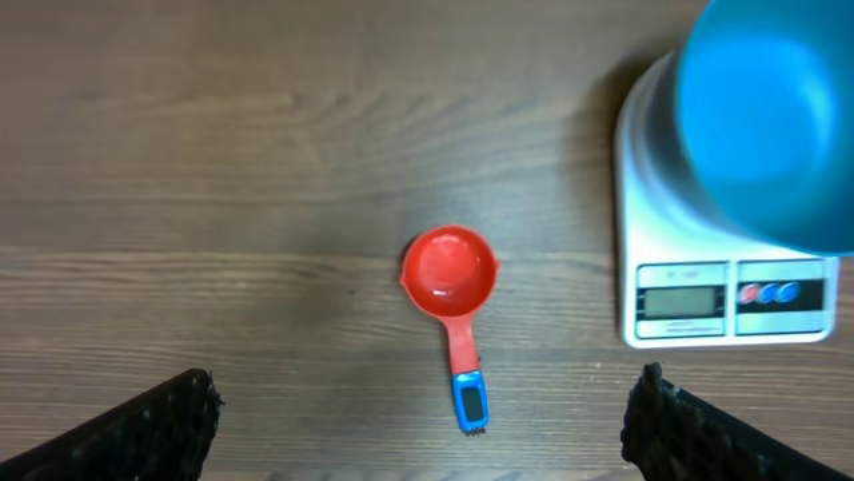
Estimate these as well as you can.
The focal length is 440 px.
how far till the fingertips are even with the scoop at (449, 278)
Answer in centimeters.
20.4 centimeters ahead.
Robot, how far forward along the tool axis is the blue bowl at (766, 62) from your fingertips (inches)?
Approximately 9.5 inches.
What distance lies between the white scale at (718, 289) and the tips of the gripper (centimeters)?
About 29.9 centimeters from the white scale at (718, 289).
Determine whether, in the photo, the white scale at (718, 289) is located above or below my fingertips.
The white scale at (718, 289) appears above the fingertips in the photo.
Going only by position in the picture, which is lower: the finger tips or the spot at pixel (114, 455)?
The spot at pixel (114, 455) is lower in the picture.
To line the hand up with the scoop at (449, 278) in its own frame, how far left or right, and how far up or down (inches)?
Go 0.6 inches right and 3.7 inches down.
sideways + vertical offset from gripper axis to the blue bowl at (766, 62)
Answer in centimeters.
You'd move 22.7 centimeters right and 5.3 centimeters up.
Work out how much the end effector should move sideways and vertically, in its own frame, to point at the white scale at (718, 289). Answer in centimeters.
It's 20.9 centimeters right and 9.5 centimeters down.
